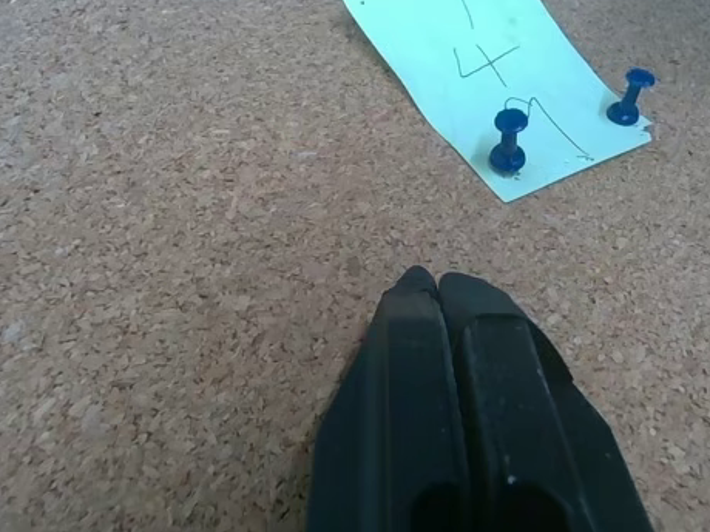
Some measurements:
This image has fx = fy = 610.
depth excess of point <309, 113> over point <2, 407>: 4.6 cm.
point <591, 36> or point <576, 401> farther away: Point <591, 36>.
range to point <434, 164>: 13.2 cm.
